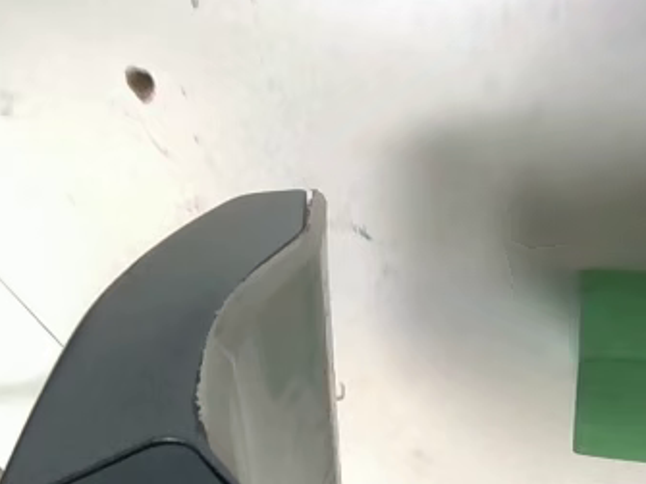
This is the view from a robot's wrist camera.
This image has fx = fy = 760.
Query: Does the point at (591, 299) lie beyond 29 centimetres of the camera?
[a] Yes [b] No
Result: [b] No
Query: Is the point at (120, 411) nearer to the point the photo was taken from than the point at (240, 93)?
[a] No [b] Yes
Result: [b] Yes
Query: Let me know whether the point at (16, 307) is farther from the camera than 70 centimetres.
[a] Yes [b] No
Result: [b] No
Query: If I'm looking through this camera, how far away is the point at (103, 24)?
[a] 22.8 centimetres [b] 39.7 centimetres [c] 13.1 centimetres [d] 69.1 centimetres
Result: [a] 22.8 centimetres
